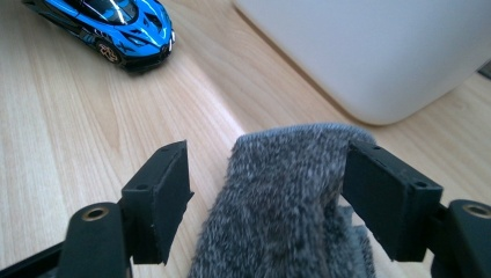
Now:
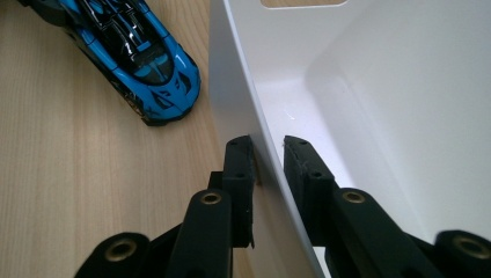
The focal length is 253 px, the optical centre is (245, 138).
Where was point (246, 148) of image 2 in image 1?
on the gripper
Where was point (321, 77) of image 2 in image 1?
out of view
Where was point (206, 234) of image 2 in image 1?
on the gripper
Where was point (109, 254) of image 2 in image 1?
on the gripper
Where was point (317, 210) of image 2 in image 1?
on the gripper
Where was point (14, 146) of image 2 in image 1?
out of view
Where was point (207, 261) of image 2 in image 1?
on the gripper
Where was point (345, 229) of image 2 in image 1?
on the gripper
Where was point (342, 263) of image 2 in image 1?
on the gripper
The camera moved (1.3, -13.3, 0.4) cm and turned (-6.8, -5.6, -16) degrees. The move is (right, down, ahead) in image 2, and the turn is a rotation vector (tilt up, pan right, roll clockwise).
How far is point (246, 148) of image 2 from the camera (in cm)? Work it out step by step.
In image 1: it moves with the camera, so can't triangulate
Estimated depth: about 9.1 cm
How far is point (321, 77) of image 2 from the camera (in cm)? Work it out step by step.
In image 1: out of view, so can't triangulate
Estimated depth: about 27.5 cm
